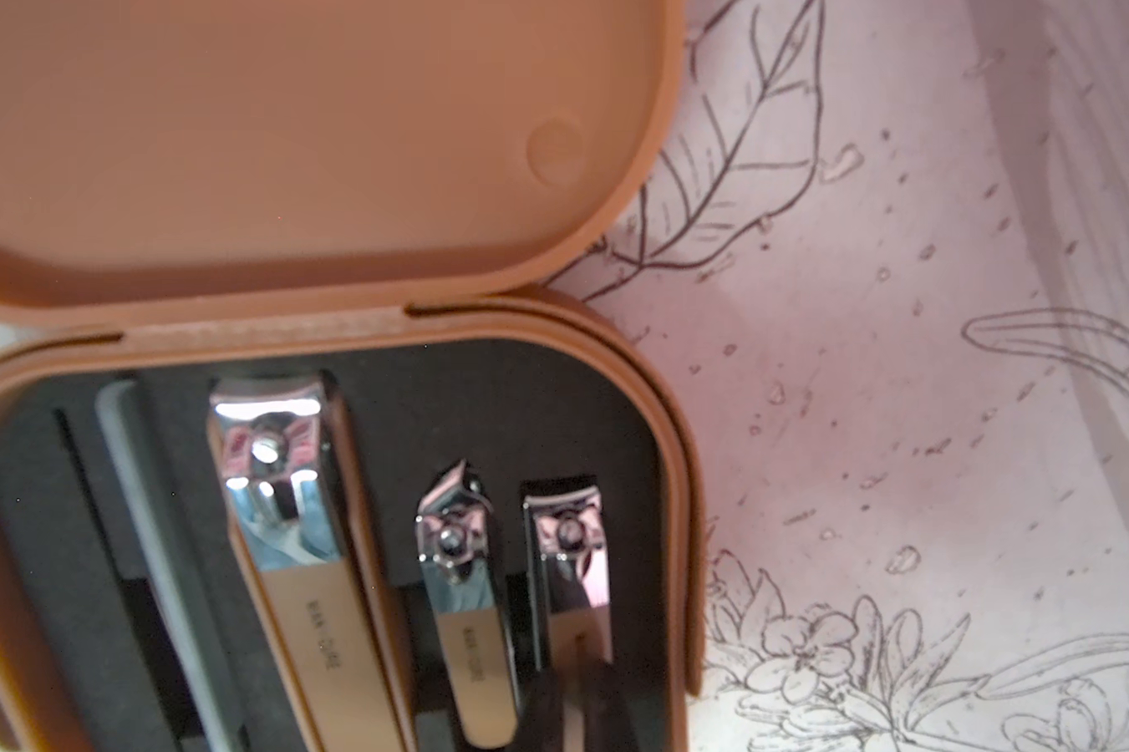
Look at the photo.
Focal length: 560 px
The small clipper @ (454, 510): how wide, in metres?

0.011

